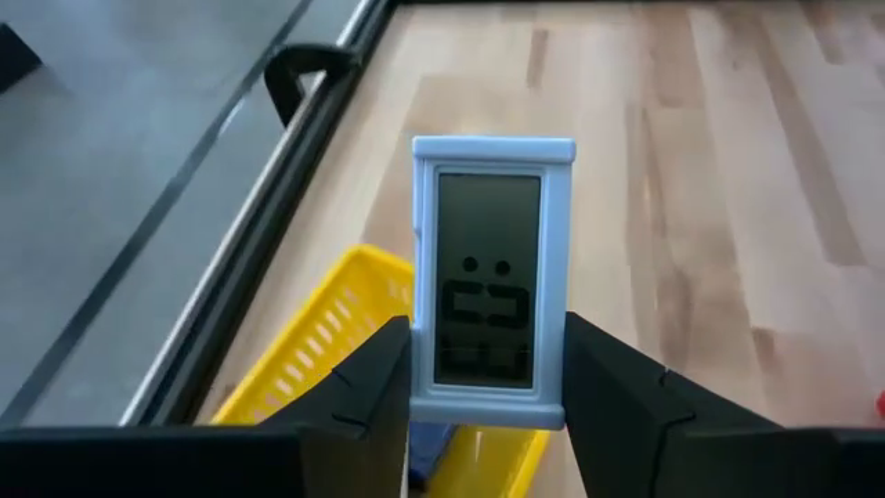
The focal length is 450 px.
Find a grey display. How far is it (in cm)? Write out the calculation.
Pixel: (490, 202)
Opposite edges: (482, 385), (490, 176)
Size in pixels = sqrt((490 - 482)^2 + (385 - 176)^2) = 209 px
True size: about 4.2 cm
Depth = focal length * true size / size in pixels = 450 * 4.2 / 209 = 9.0 cm
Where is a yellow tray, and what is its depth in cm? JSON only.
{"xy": [361, 296], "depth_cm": 21.5}
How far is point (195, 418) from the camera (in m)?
0.226
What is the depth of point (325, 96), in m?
0.345
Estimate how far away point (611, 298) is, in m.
0.239
